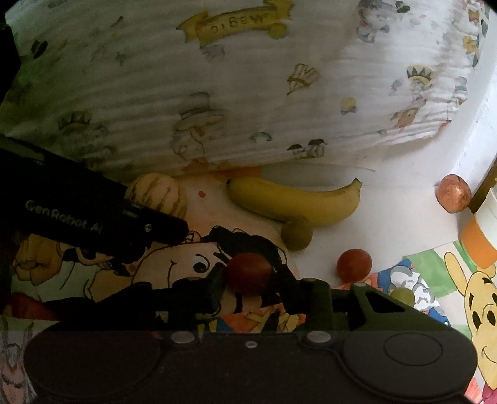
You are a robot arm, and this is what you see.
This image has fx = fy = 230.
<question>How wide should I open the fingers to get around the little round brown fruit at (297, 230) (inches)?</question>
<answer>1.0 inches</answer>
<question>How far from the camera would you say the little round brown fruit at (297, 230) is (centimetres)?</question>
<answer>18.3 centimetres</answer>
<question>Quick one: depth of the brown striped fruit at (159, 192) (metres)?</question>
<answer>0.152 metres</answer>
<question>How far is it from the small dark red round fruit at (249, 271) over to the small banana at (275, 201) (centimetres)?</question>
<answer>7.4 centimetres</answer>
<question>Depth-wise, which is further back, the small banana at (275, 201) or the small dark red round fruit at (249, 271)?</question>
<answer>the small banana</answer>
